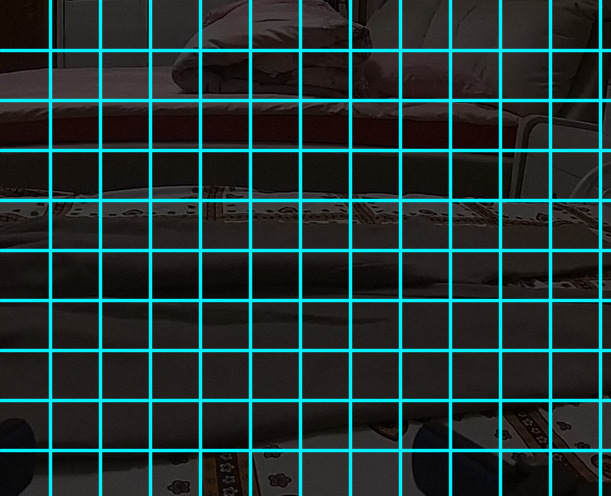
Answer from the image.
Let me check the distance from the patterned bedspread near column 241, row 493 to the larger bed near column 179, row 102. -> 125cm
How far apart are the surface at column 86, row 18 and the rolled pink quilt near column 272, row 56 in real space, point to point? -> 283cm
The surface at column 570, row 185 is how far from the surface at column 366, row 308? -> 102cm
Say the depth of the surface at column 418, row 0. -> 260cm
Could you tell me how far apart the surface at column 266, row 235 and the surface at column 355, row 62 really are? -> 108cm
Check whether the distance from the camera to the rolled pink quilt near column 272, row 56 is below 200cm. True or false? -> true
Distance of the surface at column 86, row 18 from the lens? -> 369cm
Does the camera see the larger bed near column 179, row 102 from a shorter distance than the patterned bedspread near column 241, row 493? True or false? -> false
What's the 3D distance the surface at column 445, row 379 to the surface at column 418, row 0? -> 259cm
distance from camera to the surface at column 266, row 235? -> 60cm
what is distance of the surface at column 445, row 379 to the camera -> 39cm
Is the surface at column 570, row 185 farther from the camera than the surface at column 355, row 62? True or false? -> false
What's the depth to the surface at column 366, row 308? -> 49cm
